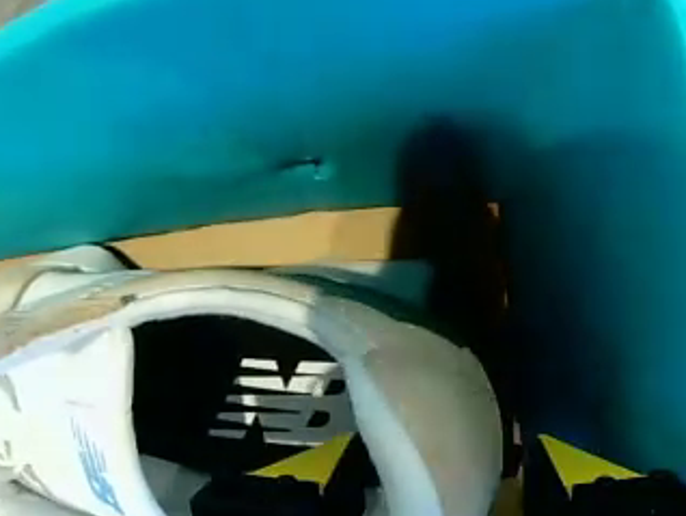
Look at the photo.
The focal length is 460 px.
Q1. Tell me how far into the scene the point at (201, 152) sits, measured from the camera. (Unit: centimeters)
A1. The depth is 11.9 centimeters.

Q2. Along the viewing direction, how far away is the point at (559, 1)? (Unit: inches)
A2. Approximately 2.4 inches.

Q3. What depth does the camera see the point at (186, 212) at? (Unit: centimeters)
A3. That's 17.2 centimeters.

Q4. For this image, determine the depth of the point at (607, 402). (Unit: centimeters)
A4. The camera is 9.1 centimeters from the point at (607, 402).

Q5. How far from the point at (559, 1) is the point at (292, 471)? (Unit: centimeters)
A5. Estimated: 10.7 centimeters.

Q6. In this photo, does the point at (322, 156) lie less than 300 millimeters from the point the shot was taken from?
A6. yes

